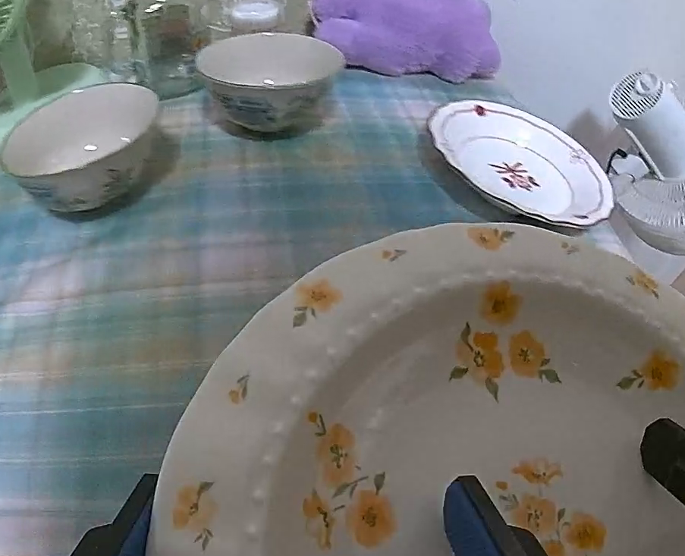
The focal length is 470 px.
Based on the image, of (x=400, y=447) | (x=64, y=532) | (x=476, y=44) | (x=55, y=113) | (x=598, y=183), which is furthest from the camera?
(x=476, y=44)

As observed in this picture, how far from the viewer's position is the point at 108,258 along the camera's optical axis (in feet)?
0.95

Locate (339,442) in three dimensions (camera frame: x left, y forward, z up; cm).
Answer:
(0.0, 11.3, -4.1)

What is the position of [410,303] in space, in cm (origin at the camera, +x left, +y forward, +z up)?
(-1.8, 12.5, -0.7)

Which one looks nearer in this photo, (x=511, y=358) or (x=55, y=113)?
(x=511, y=358)

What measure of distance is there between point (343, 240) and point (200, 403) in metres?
0.23

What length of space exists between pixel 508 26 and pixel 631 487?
0.63 m

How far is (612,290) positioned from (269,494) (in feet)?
0.40

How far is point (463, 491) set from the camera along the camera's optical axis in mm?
102

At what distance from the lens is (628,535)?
0.369 ft

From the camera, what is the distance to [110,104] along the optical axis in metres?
0.32

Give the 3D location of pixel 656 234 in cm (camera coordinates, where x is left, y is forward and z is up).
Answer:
(-46.0, 57.4, 8.4)

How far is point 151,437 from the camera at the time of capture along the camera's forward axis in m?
0.22

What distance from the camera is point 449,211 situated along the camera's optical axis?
35.6cm

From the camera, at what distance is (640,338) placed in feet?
0.43

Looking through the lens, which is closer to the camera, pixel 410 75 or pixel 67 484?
pixel 67 484

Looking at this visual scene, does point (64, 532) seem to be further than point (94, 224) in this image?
No

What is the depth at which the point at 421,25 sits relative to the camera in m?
0.47

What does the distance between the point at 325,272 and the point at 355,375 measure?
30mm

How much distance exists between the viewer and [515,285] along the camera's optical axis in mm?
136

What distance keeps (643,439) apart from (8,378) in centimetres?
31.8

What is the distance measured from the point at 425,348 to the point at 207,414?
0.06 meters

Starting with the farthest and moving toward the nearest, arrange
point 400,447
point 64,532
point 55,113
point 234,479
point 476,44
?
point 476,44
point 55,113
point 64,532
point 400,447
point 234,479
